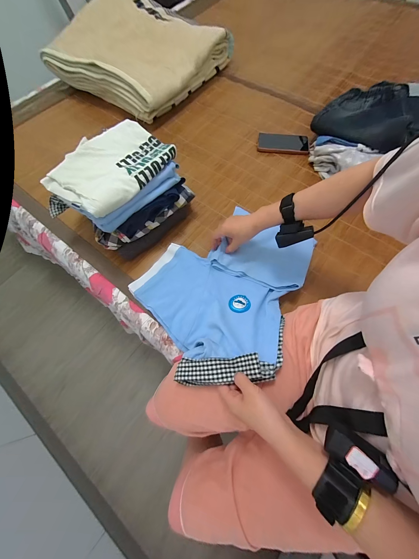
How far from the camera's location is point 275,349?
380mm

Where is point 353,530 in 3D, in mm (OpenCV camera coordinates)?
(152, 264, 229)

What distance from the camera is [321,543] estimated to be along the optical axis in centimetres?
31.6

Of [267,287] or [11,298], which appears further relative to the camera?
[11,298]

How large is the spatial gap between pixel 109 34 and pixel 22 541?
145.7 centimetres

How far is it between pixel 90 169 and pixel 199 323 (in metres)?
0.413

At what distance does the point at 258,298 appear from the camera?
1.621 feet

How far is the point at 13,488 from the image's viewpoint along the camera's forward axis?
0.579m

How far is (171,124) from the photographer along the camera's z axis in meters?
0.772

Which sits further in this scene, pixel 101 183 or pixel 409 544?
pixel 101 183

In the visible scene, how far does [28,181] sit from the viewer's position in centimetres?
67.1

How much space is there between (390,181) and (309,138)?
0.580 metres

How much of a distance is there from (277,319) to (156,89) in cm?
77.3

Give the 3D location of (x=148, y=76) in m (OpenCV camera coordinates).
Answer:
(-0.196, -0.649, 0.697)

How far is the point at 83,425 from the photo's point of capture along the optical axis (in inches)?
32.21

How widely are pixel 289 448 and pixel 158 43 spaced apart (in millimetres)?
1198

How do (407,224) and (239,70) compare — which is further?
(239,70)

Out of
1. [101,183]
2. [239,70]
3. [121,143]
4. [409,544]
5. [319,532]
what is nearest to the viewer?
[409,544]

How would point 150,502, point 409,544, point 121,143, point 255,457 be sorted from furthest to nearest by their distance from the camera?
point 150,502 > point 121,143 > point 255,457 > point 409,544

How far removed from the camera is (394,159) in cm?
27.1

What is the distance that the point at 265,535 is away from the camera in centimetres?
33.4

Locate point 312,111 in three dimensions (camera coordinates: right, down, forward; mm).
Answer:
(364, -594, 773)

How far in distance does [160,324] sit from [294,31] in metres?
1.267
